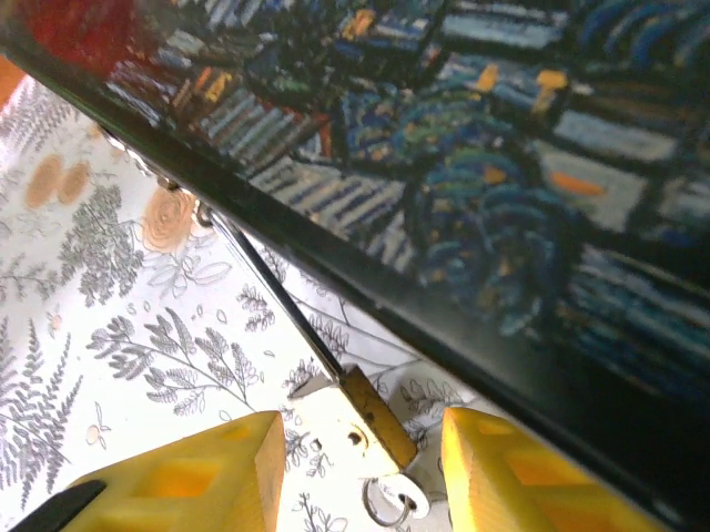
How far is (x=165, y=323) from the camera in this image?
182 mm

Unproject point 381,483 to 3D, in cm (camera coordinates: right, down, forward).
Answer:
(0.6, 6.0, 11.8)

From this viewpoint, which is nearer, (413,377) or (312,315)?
(413,377)

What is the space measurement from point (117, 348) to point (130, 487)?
0.496ft

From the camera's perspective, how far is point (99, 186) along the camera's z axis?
0.246 m

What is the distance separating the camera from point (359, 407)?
0.104 m

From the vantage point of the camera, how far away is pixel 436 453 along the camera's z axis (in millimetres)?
114

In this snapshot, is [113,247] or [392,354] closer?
[392,354]

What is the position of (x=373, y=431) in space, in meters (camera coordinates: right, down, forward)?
(0.004, 0.039, 0.102)

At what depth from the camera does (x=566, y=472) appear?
6.9 cm

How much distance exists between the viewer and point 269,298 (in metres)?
0.158

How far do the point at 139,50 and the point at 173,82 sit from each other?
0.014 meters

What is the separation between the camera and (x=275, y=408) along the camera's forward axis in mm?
143

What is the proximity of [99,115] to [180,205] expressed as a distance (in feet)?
0.435

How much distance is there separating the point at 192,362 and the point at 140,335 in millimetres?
38

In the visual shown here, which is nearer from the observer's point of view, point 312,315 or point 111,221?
point 312,315

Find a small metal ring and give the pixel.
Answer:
[388,504]

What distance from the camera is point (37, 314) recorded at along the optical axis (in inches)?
9.30
